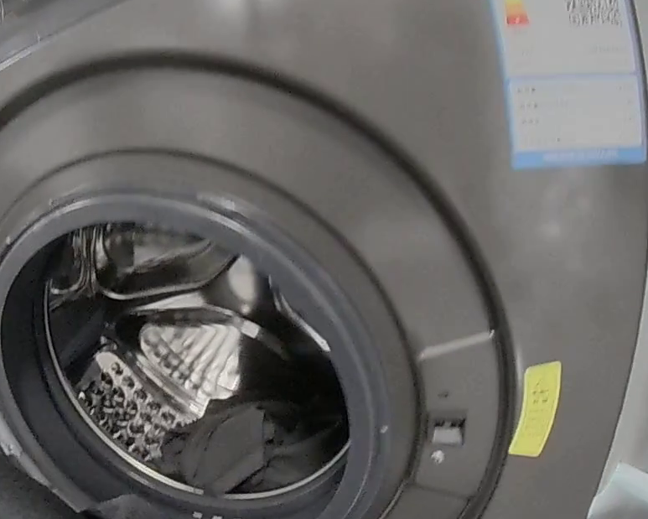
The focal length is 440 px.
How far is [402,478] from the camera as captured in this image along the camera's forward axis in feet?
0.849

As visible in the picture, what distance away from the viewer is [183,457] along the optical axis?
38.0 centimetres

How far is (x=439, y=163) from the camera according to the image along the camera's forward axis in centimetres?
20.4

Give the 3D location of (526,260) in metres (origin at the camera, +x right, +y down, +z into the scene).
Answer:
(0.095, -0.002, 0.211)

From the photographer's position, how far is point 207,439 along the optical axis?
0.391 m

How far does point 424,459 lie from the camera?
0.831 ft

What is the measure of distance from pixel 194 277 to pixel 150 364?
6.76 inches

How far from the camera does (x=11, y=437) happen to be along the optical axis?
0.308m

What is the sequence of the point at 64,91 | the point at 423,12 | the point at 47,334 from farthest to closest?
the point at 47,334 → the point at 64,91 → the point at 423,12

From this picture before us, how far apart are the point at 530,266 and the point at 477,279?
2.5cm

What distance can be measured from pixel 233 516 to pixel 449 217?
1.059ft

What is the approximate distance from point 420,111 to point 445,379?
135 mm

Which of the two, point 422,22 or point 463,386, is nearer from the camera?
point 422,22

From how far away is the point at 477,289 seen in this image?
0.222 meters

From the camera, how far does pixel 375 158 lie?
0.211m

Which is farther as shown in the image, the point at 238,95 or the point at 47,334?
the point at 47,334

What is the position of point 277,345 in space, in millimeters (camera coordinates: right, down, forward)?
(-57, 111, 564)

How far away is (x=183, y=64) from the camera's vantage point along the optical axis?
0.204 metres

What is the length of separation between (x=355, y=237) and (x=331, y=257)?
0.053 feet

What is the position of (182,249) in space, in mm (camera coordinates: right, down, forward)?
(-180, -16, 549)

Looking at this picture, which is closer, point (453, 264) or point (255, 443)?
point (453, 264)

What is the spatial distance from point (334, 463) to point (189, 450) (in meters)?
0.143

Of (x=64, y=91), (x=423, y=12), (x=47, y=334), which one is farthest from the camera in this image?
(x=47, y=334)
